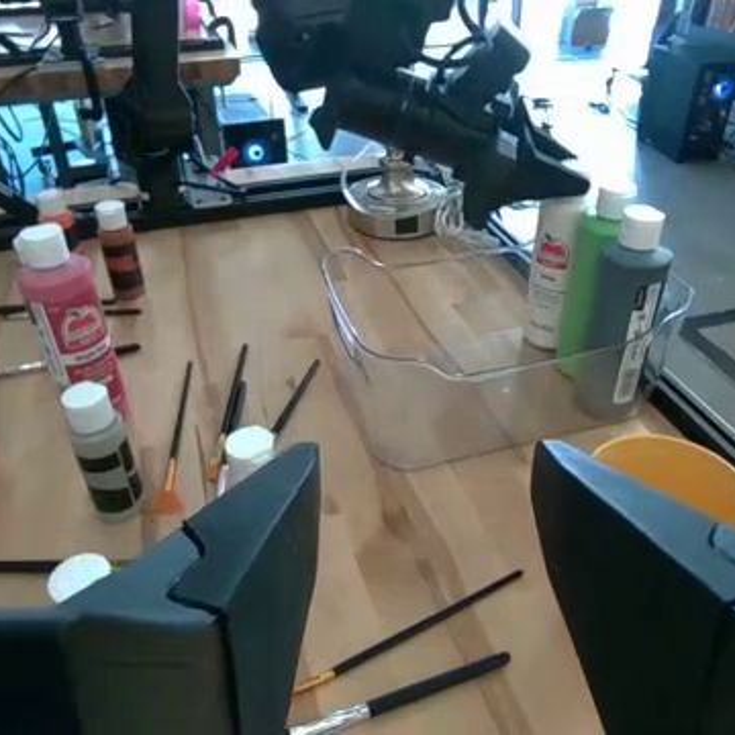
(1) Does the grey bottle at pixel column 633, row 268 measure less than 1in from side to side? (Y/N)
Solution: N
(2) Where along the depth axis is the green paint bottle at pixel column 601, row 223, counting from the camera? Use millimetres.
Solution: around 491mm
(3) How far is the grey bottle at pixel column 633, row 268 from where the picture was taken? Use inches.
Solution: around 17.7in
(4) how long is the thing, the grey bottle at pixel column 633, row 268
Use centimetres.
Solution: around 16.3cm
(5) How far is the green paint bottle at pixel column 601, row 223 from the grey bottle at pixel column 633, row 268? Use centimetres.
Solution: around 5.7cm
